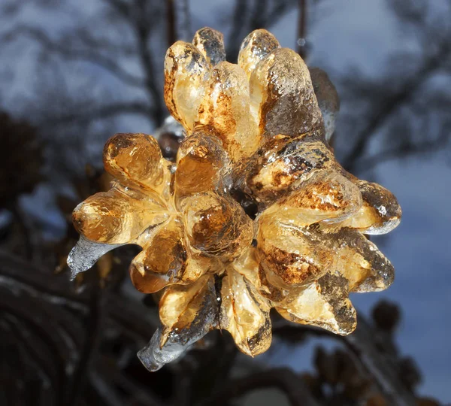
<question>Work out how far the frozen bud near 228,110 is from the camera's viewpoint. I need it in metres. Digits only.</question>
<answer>0.10</answer>
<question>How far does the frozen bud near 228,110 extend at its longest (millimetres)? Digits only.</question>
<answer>12</answer>
